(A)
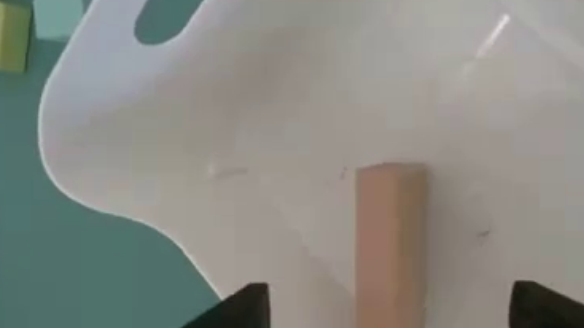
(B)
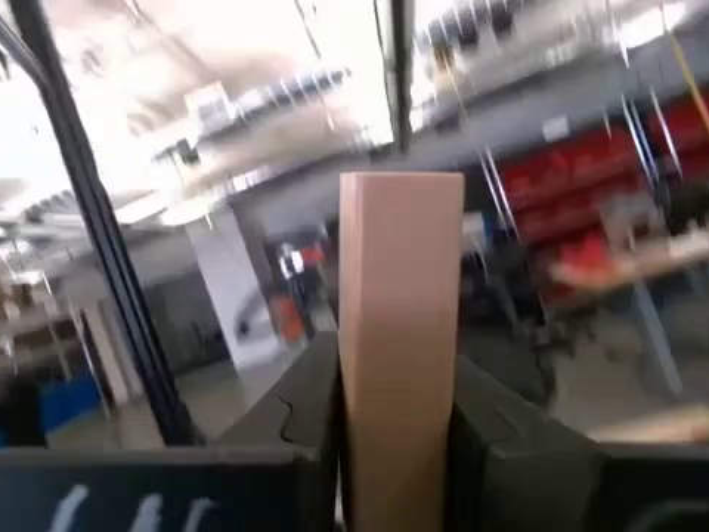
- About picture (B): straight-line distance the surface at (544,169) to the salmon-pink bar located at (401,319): 443.9 centimeters
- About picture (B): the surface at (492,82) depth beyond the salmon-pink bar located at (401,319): 423.5 centimeters
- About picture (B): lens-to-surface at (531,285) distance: 404.5 centimeters
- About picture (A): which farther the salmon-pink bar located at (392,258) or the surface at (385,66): the surface at (385,66)
